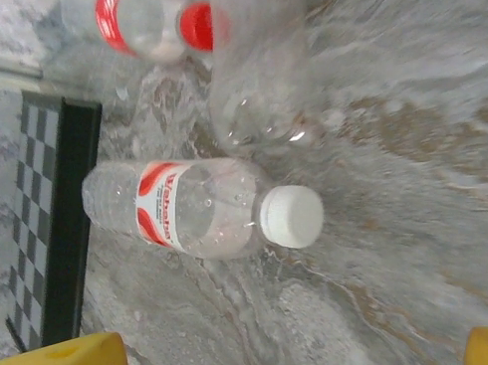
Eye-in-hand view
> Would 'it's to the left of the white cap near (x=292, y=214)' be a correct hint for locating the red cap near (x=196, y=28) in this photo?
Yes.
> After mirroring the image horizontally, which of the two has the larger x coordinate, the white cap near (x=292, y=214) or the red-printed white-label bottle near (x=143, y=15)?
The red-printed white-label bottle.
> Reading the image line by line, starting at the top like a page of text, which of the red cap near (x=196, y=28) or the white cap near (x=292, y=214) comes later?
The white cap.
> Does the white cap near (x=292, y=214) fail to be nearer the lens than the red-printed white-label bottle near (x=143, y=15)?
No.
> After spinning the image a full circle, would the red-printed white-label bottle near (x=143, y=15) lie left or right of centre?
Left.
